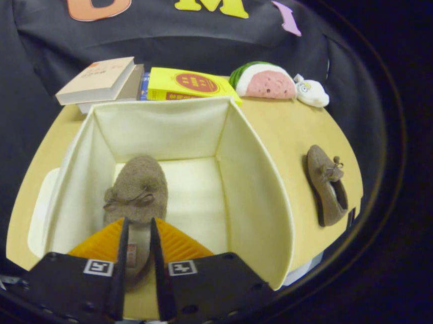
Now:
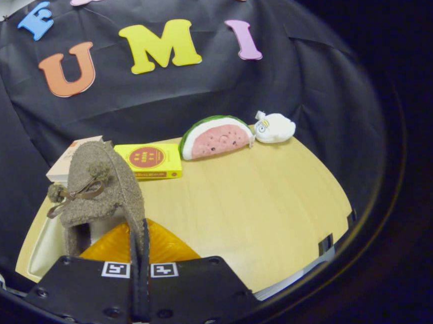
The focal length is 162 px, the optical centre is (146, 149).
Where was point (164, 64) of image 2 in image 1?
[211, 9]
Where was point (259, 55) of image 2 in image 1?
[298, 33]
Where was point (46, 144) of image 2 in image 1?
[51, 73]
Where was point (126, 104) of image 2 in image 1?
[163, 34]
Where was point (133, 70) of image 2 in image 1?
[177, 6]
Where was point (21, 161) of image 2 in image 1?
[18, 97]
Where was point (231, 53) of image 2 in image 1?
[275, 22]
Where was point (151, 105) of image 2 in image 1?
[191, 40]
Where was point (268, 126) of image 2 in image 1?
[310, 88]
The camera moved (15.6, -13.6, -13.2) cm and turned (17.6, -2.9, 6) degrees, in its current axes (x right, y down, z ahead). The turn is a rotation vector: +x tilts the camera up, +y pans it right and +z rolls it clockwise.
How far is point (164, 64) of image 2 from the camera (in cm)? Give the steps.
In image 1: (211, 9)
Lens distortion: too large to triangulate
Estimated depth: about 68.4 cm
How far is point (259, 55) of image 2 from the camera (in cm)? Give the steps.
In image 1: (298, 33)
Lens distortion: too large to triangulate
Estimated depth: about 55.7 cm
